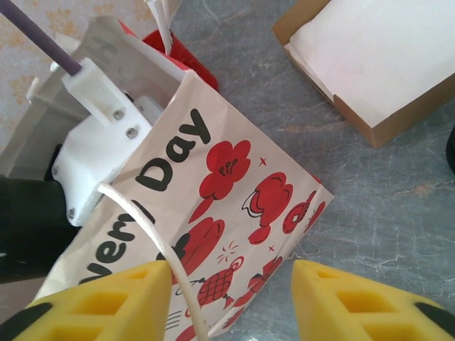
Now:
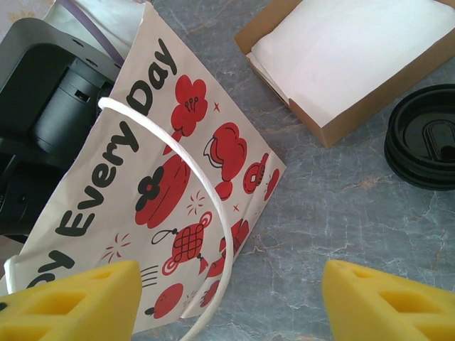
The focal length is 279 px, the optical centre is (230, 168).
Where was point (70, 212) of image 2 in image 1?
moved
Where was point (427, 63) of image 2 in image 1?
out of view
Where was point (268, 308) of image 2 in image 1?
hidden
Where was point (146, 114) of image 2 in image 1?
moved
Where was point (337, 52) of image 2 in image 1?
[389, 40]
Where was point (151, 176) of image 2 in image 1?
moved
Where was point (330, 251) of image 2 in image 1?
[378, 262]
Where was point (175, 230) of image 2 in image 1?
moved
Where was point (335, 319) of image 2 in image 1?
on the gripper
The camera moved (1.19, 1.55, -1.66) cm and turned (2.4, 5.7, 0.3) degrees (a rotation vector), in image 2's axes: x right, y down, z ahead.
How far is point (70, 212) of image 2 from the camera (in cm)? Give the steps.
In image 1: it moved, so can't triangulate
Depth by eye: about 14.1 cm
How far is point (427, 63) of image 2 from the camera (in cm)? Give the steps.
In image 1: out of view, so can't triangulate
Depth by eye: about 29.6 cm
